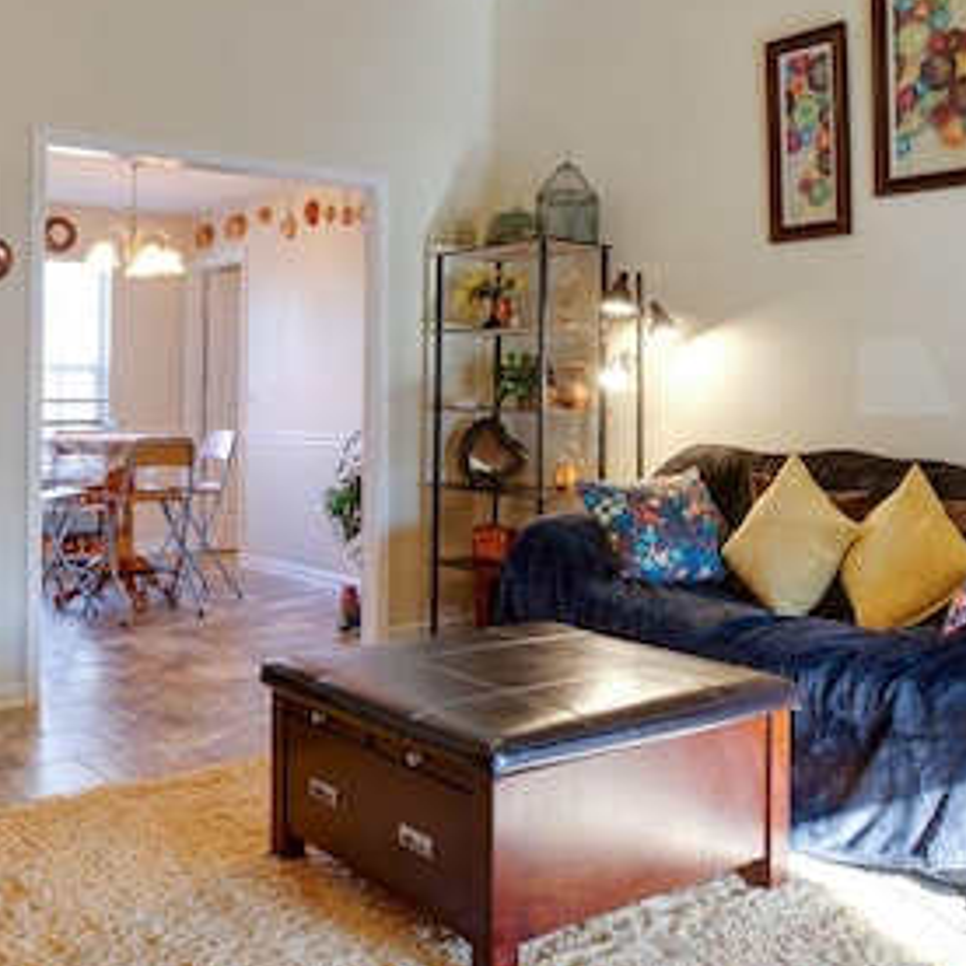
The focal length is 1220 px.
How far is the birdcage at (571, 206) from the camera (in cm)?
503.5
